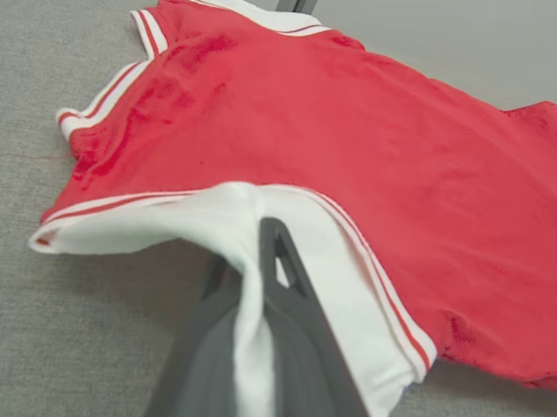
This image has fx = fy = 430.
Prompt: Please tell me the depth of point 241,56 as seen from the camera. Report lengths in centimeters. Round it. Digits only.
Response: 30

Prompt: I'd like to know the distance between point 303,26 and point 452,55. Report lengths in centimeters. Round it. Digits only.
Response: 55

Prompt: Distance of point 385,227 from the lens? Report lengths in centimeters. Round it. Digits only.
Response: 23

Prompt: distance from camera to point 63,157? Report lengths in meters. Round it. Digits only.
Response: 0.20

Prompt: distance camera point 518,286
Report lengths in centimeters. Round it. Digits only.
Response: 23

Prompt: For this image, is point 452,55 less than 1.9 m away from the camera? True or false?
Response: true

